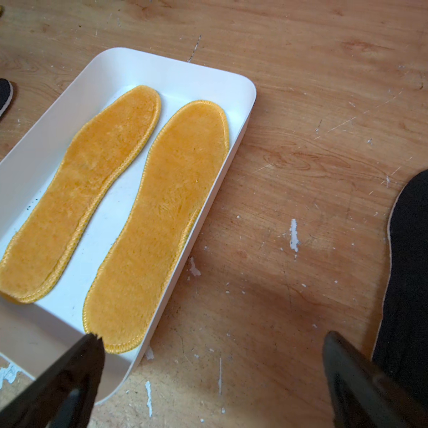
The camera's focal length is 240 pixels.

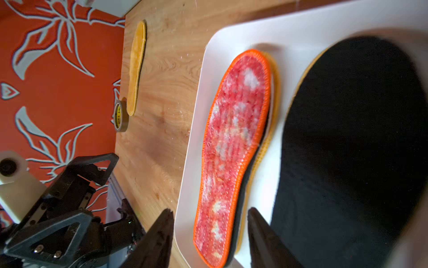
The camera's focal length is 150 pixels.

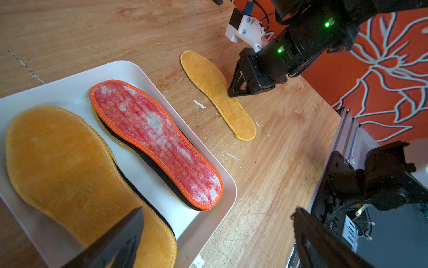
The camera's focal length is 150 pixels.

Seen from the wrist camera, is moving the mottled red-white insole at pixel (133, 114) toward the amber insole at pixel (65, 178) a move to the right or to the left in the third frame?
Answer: Left.
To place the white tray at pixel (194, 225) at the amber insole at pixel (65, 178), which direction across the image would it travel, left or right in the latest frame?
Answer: Left.
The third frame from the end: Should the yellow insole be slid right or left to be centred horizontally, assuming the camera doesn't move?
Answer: Right.
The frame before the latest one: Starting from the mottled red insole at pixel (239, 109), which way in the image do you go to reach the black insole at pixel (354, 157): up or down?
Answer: Down.
